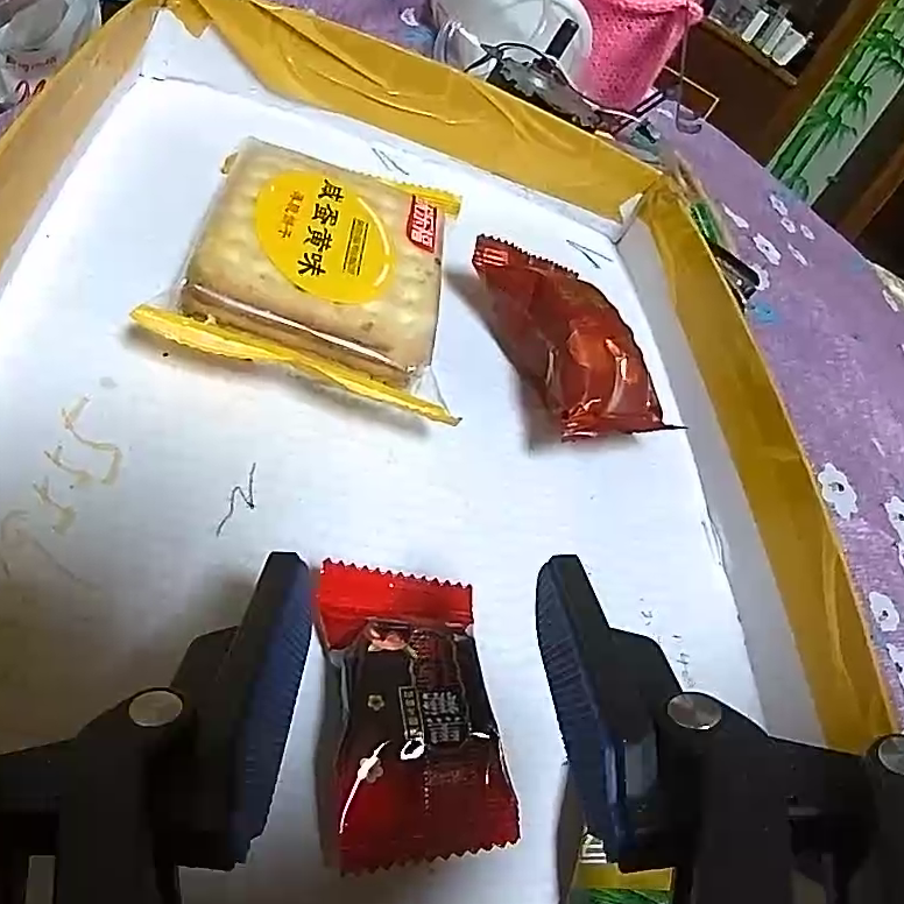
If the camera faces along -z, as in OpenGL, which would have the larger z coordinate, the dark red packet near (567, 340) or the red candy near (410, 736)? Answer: the red candy
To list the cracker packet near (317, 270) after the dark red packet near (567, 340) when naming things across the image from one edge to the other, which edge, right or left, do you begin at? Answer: right
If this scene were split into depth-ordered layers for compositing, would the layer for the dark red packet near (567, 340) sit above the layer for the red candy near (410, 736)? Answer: no
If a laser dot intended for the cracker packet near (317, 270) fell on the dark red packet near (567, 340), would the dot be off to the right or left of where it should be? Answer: right
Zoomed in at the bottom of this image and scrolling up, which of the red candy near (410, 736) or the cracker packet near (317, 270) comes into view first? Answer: the red candy
